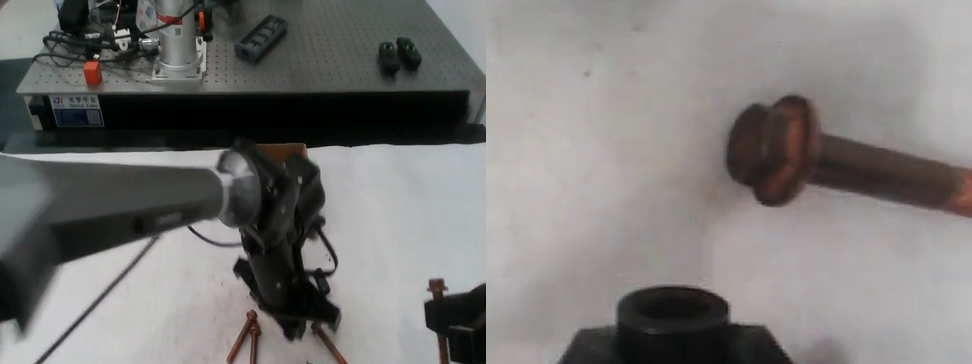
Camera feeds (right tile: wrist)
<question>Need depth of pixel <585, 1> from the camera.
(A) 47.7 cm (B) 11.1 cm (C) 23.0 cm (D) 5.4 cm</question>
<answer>(B)</answer>
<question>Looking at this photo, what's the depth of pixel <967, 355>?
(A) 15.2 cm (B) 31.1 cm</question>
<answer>(A)</answer>
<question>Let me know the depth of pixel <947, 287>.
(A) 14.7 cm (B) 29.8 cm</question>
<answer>(A)</answer>
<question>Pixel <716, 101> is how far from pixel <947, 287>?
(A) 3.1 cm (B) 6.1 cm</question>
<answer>(B)</answer>
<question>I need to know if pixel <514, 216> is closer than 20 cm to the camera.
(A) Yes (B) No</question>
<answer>(A)</answer>
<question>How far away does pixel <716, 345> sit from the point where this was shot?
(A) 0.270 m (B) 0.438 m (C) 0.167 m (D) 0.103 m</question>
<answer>(D)</answer>
